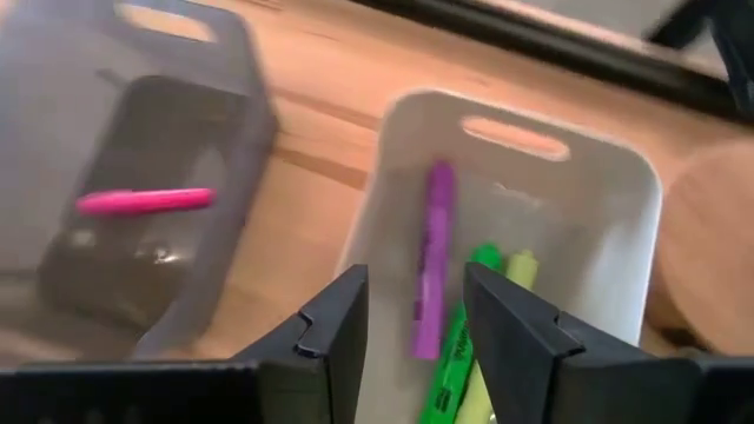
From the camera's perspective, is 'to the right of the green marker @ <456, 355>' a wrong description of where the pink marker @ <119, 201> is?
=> yes
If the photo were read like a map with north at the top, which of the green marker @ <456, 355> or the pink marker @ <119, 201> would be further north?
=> the pink marker
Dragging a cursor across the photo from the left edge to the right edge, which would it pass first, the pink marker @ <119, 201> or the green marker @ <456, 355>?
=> the pink marker
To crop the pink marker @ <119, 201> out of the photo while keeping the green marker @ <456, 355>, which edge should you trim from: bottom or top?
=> top
